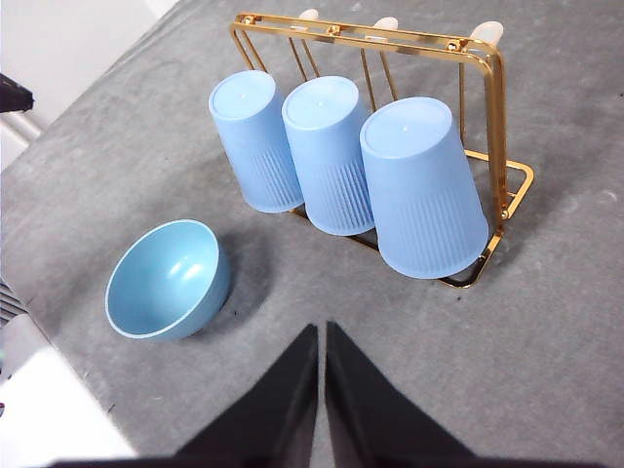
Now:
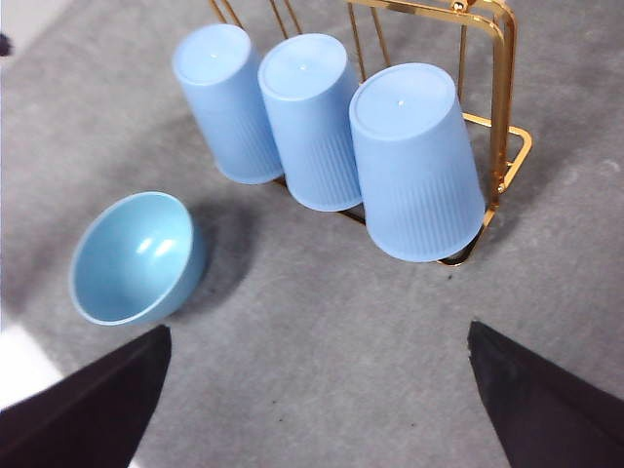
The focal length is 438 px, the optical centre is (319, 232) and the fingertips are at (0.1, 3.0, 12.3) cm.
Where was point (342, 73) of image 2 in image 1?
[355, 107]
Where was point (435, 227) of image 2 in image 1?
[440, 243]
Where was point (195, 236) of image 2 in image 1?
[221, 260]
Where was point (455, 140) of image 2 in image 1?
[454, 161]
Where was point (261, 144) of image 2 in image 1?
[284, 176]
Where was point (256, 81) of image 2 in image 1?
[281, 118]
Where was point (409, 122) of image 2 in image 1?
[411, 143]
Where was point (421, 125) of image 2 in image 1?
[422, 145]
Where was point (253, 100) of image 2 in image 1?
[277, 135]
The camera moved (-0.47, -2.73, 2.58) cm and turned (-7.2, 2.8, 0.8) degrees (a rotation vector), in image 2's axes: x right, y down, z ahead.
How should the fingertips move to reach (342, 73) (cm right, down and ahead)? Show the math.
Match in image 1: (355, 107)
Lens distortion: small
With the camera's turn undone = (355, 107) rotated by (7.2, -2.8, -0.8) degrees = (332, 45)
Shift in y = 45 - 73 = -28 px
Pixels from centre = 45 - 232 = -187 px
Depth = (focal length * move down - pixels from centre * move ahead) / shift = (438 * (-2.73) - (-187) * 2.58) / (-28) = (-1195.74 - (-482.46)) / (-28) = -713.28 / (-28) = 25.5 cm
Right of the camera = (x - centre x) * depth / focal length = (342 - 319) * 25.5 / 438 = 1.3 cm
Down from the camera = (y - centre y) * depth / focal length = (73 - 232) * 25.5 / 438 = -9.3 cm
From the fingertips = (right, down, depth) - fingertips = (1.3, -9.3, 25.5) - (0.1, 3.0, 12.3) = (1.2, -12.3, 13.2) cm
Would the fingertips close on that exact spot? no
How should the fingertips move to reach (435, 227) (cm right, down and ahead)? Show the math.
Match in image 1: (440, 243)
Lens distortion: small
With the camera's turn undone = (440, 243) rotated by (7.2, -2.8, -0.8) degrees = (418, 186)
Shift in y = 186 - 227 = -41 px
Pixels from centre = 186 - 232 = -46 px
Depth = (focal length * move down - pixels from centre * move ahead) / shift = (438 * (-2.73) - (-46) * 2.58) / (-41) = (-1195.74 - (-118.68)) / (-41) = -1077.06 / (-41) = 26.3 cm
Right of the camera = (x - centre x) * depth / focal length = (435 - 319) * 26.3 / 438 = 7.0 cm
Down from the camera = (y - centre y) * depth / focal length = (227 - 232) * 26.3 / 438 = -0.3 cm
From the fingertips = (right, down, depth) - fingertips = (7.0, -0.3, 26.3) - (0.1, 3.0, 12.3) = (6.9, -3.3, 14.0) cm
Would the fingertips close on that exact spot? no
